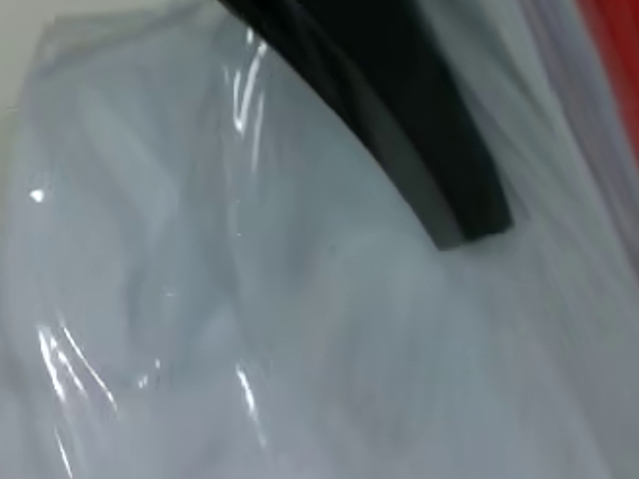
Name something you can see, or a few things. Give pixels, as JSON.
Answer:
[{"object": "red zipper", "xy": [634, 67]}]

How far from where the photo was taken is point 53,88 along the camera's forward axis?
0.38 meters

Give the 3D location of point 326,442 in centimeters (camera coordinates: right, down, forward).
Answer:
(0.2, 4.8, 28.0)

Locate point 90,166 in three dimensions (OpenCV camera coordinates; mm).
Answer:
(-69, -22, 358)

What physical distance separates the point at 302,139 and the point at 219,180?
27mm

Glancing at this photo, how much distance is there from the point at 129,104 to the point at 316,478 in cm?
14.5

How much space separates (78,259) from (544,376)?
140 mm

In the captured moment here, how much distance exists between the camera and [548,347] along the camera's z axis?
0.27 metres

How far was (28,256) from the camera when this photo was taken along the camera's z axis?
0.35 m

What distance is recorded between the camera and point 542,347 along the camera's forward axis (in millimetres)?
269

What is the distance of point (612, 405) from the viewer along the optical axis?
254 millimetres

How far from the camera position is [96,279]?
0.33 meters

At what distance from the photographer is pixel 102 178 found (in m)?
0.35

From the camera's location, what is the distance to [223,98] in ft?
1.14

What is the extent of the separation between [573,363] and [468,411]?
0.03 m
